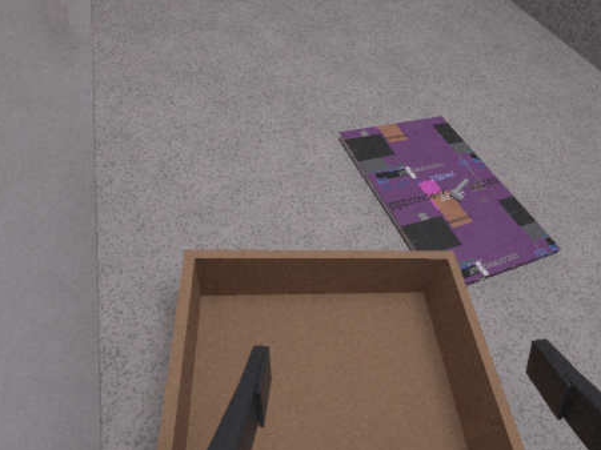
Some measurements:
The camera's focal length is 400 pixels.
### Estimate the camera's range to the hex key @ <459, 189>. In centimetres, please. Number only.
44

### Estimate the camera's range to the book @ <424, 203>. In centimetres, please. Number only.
43

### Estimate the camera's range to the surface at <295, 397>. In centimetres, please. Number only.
30

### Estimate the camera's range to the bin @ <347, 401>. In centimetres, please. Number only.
30

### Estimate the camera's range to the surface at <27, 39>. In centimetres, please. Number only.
204

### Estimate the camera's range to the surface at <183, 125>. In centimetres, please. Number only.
48

